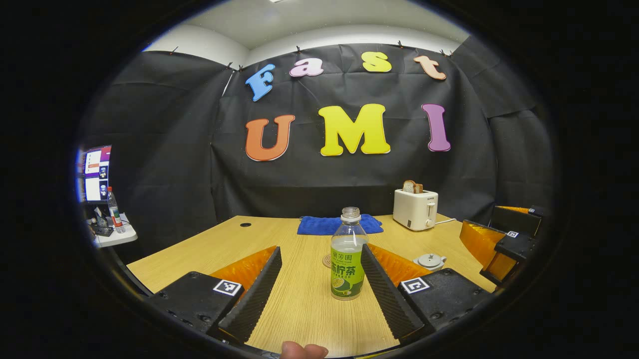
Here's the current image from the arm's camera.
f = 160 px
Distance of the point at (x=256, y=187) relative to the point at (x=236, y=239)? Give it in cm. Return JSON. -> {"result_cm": 36.7}
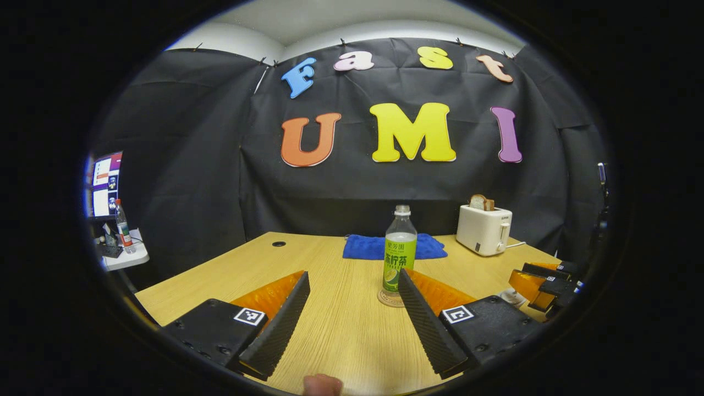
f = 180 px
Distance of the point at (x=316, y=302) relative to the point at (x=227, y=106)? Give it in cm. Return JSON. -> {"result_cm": 108.6}
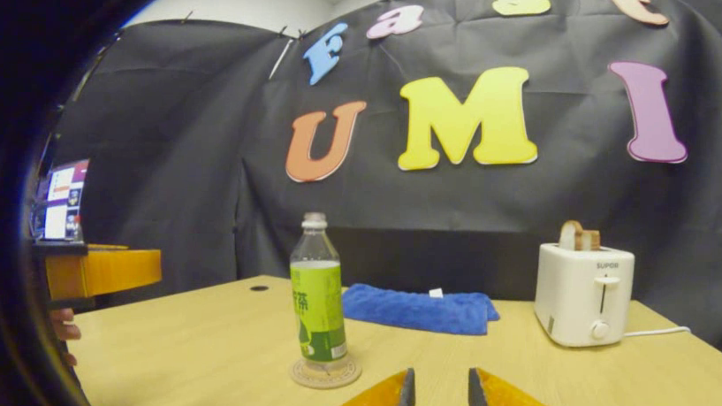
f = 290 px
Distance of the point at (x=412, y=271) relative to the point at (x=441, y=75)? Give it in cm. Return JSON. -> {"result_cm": 62.2}
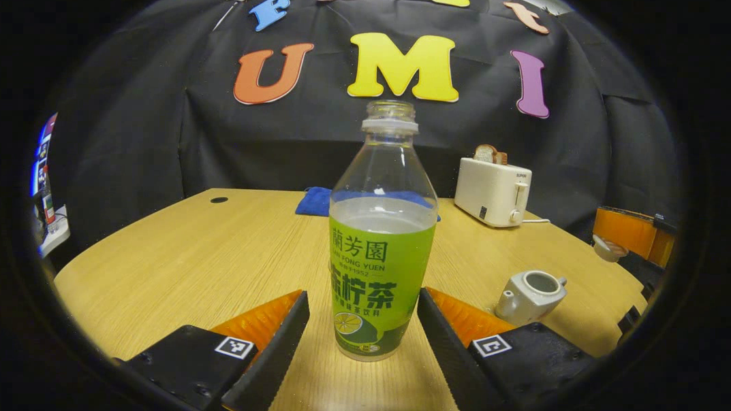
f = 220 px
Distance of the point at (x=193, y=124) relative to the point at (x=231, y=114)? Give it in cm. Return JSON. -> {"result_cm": 20.4}
